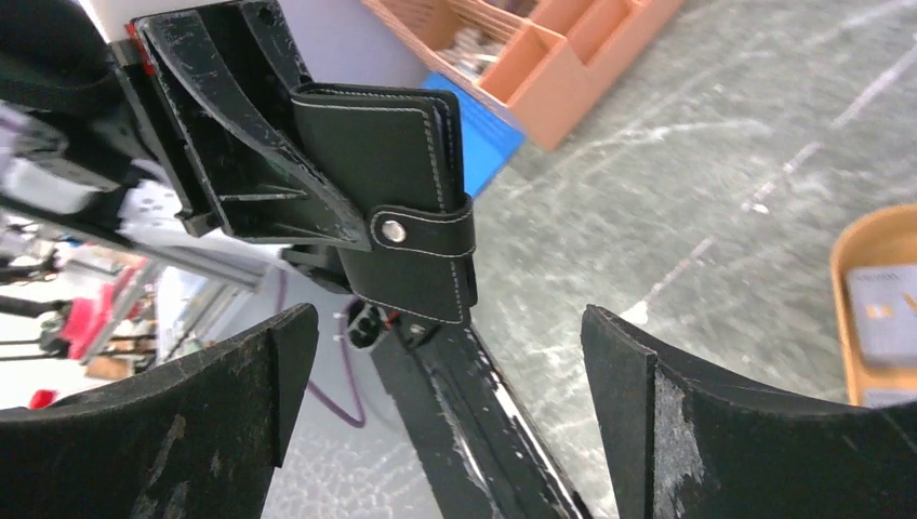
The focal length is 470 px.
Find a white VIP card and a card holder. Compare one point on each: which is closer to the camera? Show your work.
White VIP card: at (880, 285), depth ≈ 28.4 cm
Card holder: at (380, 134), depth ≈ 17.1 cm
Depths: 17.1 < 28.4
Closer to the camera: card holder
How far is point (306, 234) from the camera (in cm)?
22.0
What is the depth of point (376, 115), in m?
0.17
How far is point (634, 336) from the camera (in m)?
0.11
